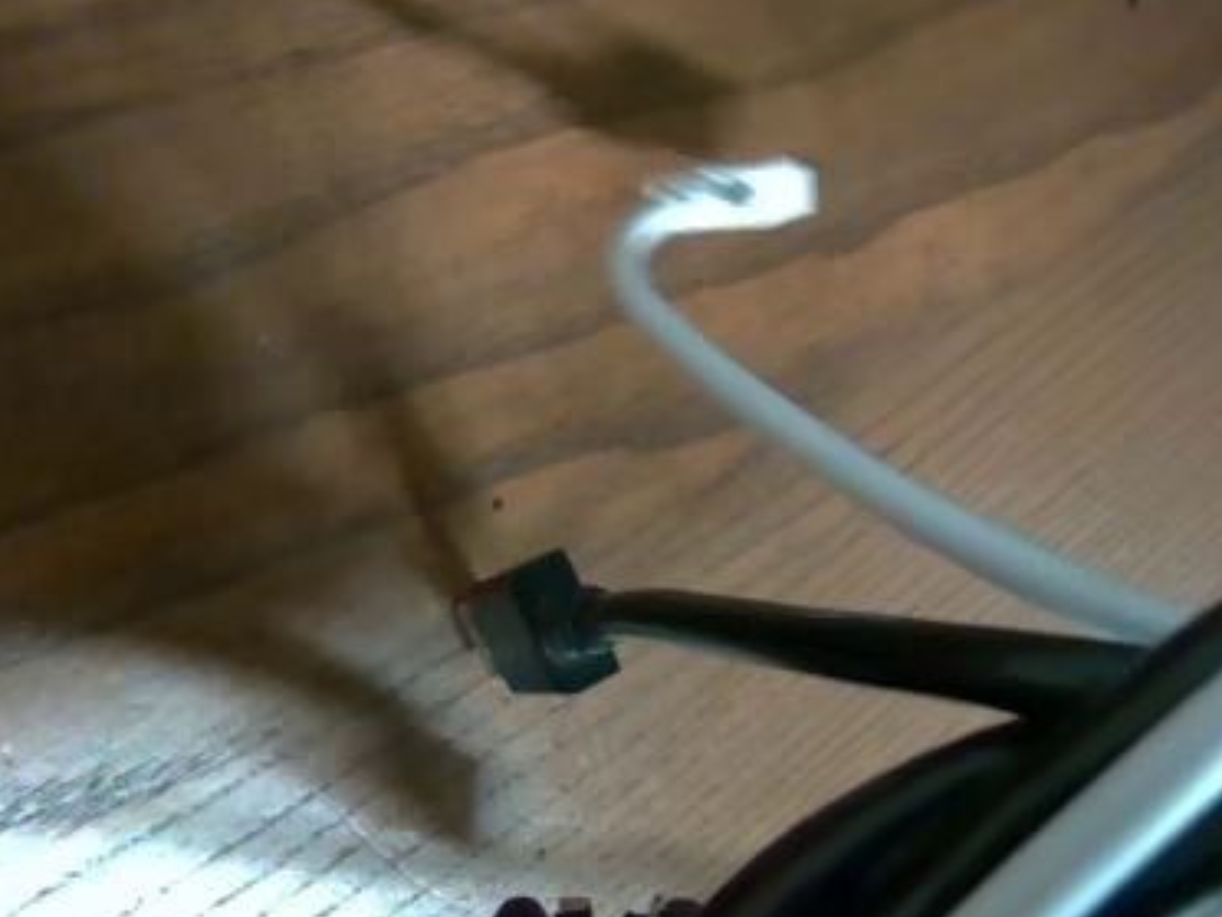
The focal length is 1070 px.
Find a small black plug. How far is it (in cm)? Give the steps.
Position in the image: (550, 658)
Opposite edges: (513, 567), (569, 693)
Span in the image = √((569 - 513)² + (693 - 567)²) = 138 px
Physical span ≈ 1.8 cm
Depth = focal length · physical span / span in the image = 1070 · 1.8 / 138 = 14.0 cm
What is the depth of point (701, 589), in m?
0.162
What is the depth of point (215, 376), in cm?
11.5
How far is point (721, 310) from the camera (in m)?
0.153
